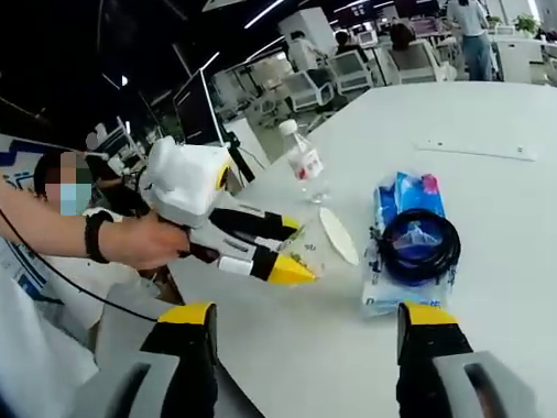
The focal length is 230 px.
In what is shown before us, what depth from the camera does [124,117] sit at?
376.6 cm

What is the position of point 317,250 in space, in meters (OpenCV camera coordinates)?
(0.037, 0.040, 0.221)

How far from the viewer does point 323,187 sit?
45.5 cm

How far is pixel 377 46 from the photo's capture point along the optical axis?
8.568ft

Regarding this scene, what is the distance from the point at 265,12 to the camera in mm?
3987

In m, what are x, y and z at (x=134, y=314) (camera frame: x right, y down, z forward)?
(-0.238, 0.171, 0.299)

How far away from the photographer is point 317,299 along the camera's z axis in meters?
0.299

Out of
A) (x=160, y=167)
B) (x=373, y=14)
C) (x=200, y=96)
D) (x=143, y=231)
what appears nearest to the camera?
(x=160, y=167)

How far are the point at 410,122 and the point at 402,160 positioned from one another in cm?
21.5

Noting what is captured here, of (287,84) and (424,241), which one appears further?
(287,84)

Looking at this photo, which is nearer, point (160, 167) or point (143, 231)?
point (160, 167)

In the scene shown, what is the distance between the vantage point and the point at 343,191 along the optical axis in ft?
1.515

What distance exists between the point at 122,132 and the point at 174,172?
4.960m

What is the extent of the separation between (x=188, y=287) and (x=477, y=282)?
0.510m

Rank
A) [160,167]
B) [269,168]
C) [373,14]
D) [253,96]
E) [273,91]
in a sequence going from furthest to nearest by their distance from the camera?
[253,96]
[273,91]
[373,14]
[269,168]
[160,167]

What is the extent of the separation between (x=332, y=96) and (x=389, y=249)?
3220 millimetres

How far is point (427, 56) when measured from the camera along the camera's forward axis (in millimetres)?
1372

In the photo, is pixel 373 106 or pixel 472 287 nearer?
pixel 472 287

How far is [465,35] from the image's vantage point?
1.278 metres

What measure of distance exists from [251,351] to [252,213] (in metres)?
0.192

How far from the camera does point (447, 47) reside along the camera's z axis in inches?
72.08

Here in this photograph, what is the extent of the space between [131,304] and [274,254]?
0.950 ft

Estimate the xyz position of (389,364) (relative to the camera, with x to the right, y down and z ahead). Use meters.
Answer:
(0.111, 0.166, 0.184)
